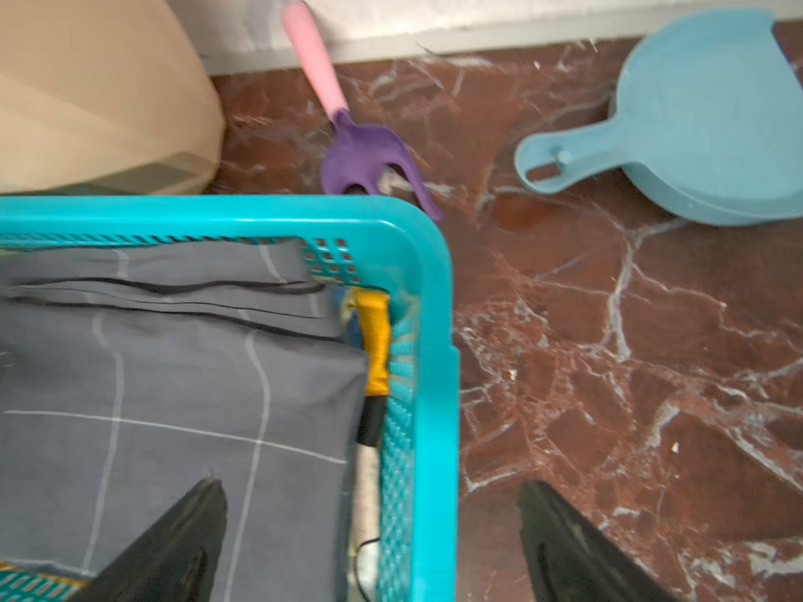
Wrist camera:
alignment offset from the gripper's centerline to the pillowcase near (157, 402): Left by 5.2 inches; down by 2.3 inches
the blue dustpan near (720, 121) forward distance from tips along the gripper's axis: 7.8 inches
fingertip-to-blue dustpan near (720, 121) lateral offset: Right by 9.2 inches
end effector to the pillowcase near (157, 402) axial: 3.8 inches
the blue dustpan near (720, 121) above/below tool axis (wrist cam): Up by 3.3 inches
